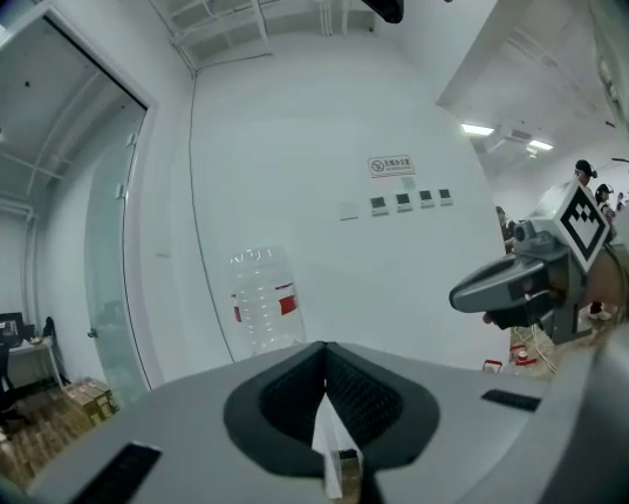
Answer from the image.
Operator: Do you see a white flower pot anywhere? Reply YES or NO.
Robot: NO.
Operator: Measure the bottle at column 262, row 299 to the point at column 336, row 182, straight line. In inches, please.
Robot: 25.5 in.
